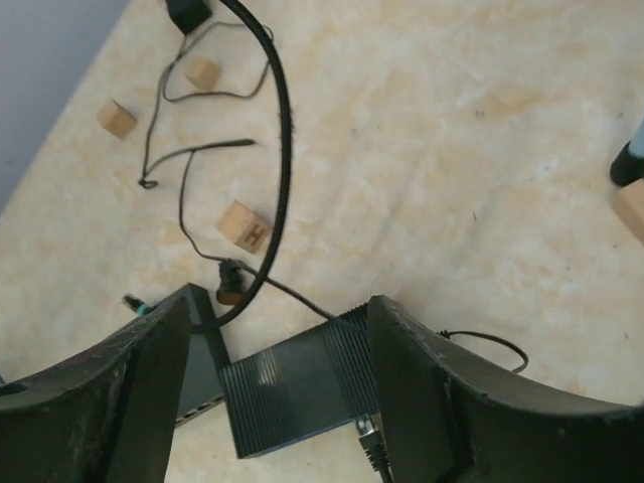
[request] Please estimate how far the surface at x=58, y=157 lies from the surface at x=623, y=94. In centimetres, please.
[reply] ~61.3 centimetres
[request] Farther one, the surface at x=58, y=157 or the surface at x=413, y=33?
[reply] the surface at x=58, y=157
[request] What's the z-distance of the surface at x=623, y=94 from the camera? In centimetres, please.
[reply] ~30.3 centimetres
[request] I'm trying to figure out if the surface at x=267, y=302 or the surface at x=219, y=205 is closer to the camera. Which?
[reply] the surface at x=267, y=302
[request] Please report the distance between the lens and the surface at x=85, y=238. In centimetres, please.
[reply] ~48.4 centimetres
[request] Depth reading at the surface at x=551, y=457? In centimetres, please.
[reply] ~5.3 centimetres
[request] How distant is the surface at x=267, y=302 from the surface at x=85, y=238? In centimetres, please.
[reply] ~26.5 centimetres
